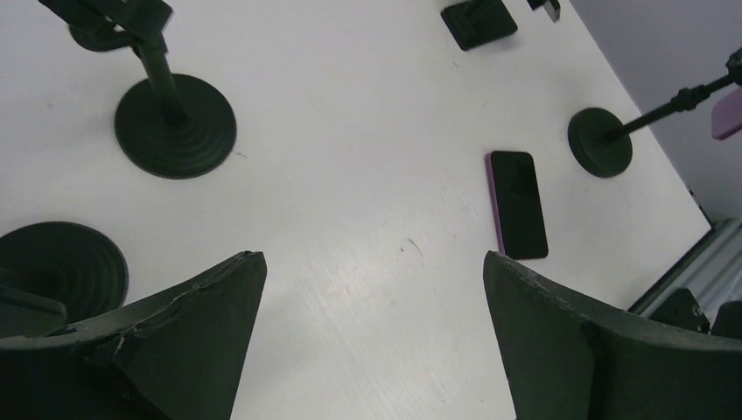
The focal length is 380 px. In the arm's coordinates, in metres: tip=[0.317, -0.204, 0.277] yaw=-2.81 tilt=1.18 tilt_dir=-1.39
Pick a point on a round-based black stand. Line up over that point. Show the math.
Round-based black stand: at (66, 260)
Where the gripper would land: (292, 298)
Gap right in the image ~ -0.198 m
Gap up in the image ~ 0.028 m
Image right, in the arm's axes = (cos(yaw), sin(yaw)) = (cos(-2.81), sin(-2.81)) = (-0.946, -0.326)
Image up, in the arm's axes = (-sin(yaw), cos(yaw)) = (0.326, -0.946)
Move = gap right * image right + gap up * image up = -0.198 * (-0.946, -0.326) + 0.028 * (0.326, -0.946) = (0.196, 0.038) m
New position = tip + move = (0.317, -0.204) + (0.196, 0.038) = (0.513, -0.166) m
Distance to move = sqrt(0.196**2 + 0.038**2) = 0.200 m
Lined up before the move (within 0.02 m)? 0.200 >= 0.02, so no
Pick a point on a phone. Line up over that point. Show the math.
Phone: at (514, 185)
Where the gripper would land: (292, 298)
Gap right in the image ~ 0.277 m
Gap up in the image ~ 0.149 m
Image right, in the arm's axes = (cos(yaw), sin(yaw)) = (cos(-2.81), sin(-2.81)) = (-0.946, -0.326)
Image up, in the arm's axes = (-sin(yaw), cos(yaw)) = (0.326, -0.946)
Move = gap right * image right + gap up * image up = 0.277 * (-0.946, -0.326) + 0.149 * (0.326, -0.946) = (-0.213, -0.231) m
New position = tip + move = (0.317, -0.204) + (-0.213, -0.231) = (0.104, -0.435) m
Distance to move = sqrt((-0.213)**2 + (-0.231)**2) = 0.314 m
Lined up before the move (within 0.02 m)? 0.314 >= 0.02, so no
